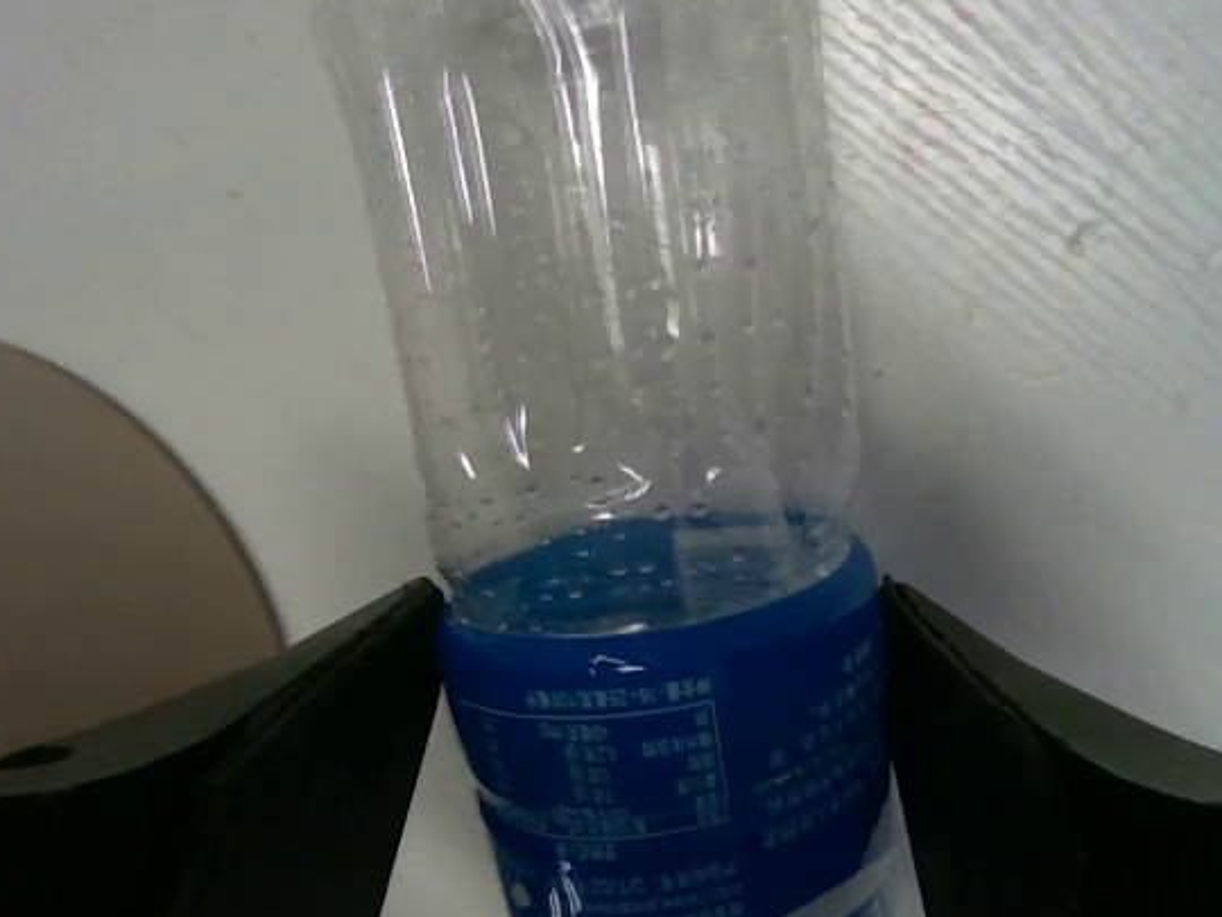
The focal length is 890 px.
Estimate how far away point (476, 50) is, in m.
0.150
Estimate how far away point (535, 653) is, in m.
0.105
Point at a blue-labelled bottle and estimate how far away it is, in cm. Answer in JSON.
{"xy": [589, 136], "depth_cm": 15.1}
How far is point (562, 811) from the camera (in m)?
0.106
